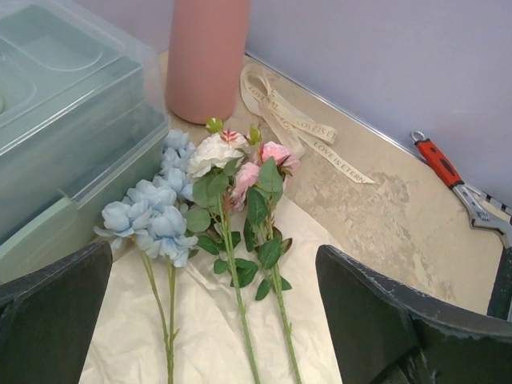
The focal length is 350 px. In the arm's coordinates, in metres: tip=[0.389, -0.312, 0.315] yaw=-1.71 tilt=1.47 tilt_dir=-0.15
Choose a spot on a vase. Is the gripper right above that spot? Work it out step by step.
Vase: pixel (210, 22)
Going straight down, the gripper lands at: (186, 370)
Error right in the image ≈ -0.006 m (as if seen from straight overhead; perspective puts the point's pixel right of the landing spot)
Error up in the image ≈ 0.378 m
Image right, in the arm's axes = (cos(yaw), sin(yaw)) = (cos(-1.71), sin(-1.71)) = (-0.139, -0.990)
Image up, in the arm's axes = (-sin(yaw), cos(yaw)) = (0.990, -0.139)
Move = error right × image right + error up × image up = -0.006 × (-0.139, -0.990) + 0.378 × (0.990, -0.139) = (0.375, -0.047) m
New position = tip + move = (0.389, -0.312) + (0.375, -0.047) = (0.764, -0.359) m
Distance to move = √(0.375² + (-0.047)²) = 0.378 m
Lined up (within 0.02 m)? 0.378 ≥ 0.02, so no
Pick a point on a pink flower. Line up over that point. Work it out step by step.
Pink flower: pixel (247, 175)
Going straight down, the gripper lands at: (186, 370)
Error right in the image ≈ 0.063 m
Error up in the image ≈ 0.234 m
Image right, in the arm's axes = (cos(yaw), sin(yaw)) = (cos(-1.71), sin(-1.71)) = (-0.139, -0.990)
Image up, in the arm's axes = (-sin(yaw), cos(yaw)) = (0.990, -0.139)
Move = error right × image right + error up × image up = 0.063 × (-0.139, -0.990) + 0.234 × (0.990, -0.139) = (0.223, -0.095) m
New position = tip + move = (0.389, -0.312) + (0.223, -0.095) = (0.612, -0.407) m
Distance to move = √(0.223² + (-0.095)²) = 0.242 m
Lined up already (within 0.02 m)? 0.242 ≥ 0.02, so no
